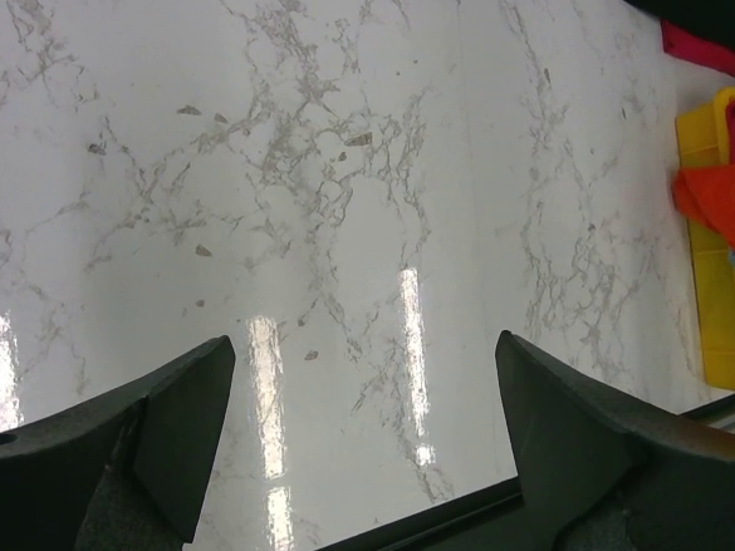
<question>Need to know if the point at 309,3 is further from the camera than the point at 699,299. Answer yes or no.</question>
<answer>No</answer>
<question>the depth at the point at 93,241?</question>
<answer>29 centimeters</answer>
<question>depth of the point at 283,295</question>
<answer>34 centimeters</answer>
<question>What's the camera's distance to the point at 336,75?</question>
<answer>37 centimeters</answer>
<question>How far is the point at 510,369 from where the picture was taken?</question>
<answer>13 centimeters</answer>
<question>What distance is there between the point at 23,38 and the point at 510,369?</question>
<answer>32 centimeters</answer>
<question>Depth estimate for the point at 23,38, please.</question>
<answer>28 centimeters</answer>
<question>Please determine how far apart the point at 699,299 and the point at 309,3 are.</question>
<answer>57 centimeters</answer>
